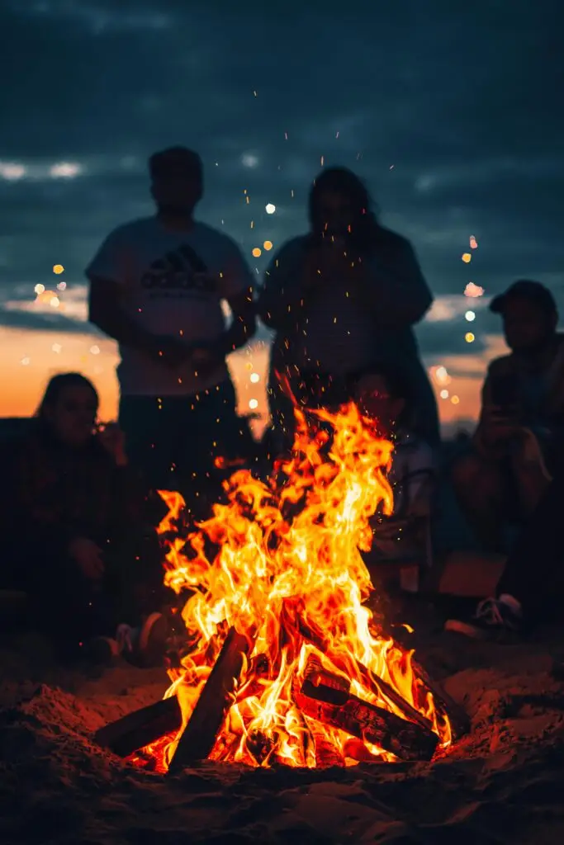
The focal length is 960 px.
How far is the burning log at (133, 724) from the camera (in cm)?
399.6
